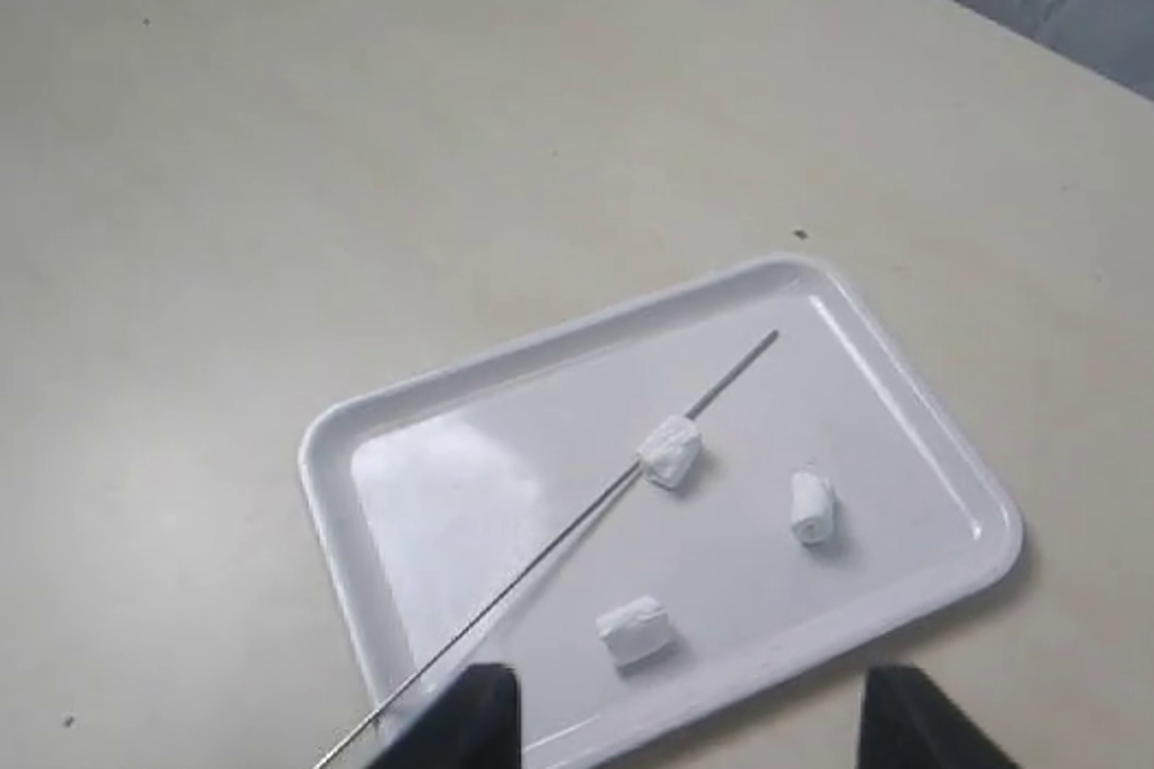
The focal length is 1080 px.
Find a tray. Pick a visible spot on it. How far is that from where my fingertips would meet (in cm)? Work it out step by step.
Where the fingertips would meet: at (692, 740), depth ≈ 12.0 cm
Tray: at (441, 476), depth ≈ 47.3 cm
Forward = object depth − fingertip depth = 47.3 − 12.0 = 35.3 cm
Right of the fingertips ≈ -11.2 cm
Down from the fingertips ≈ -2.2 cm
Total distance = √(forward² + right² + down²) = √(35.3² + (-11.2)² + (-2.2)²) = 37.1 cm
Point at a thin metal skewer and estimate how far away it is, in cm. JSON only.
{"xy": [625, 478], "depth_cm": 47.2}
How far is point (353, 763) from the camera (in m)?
0.400
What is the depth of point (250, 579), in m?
0.446
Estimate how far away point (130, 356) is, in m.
0.519
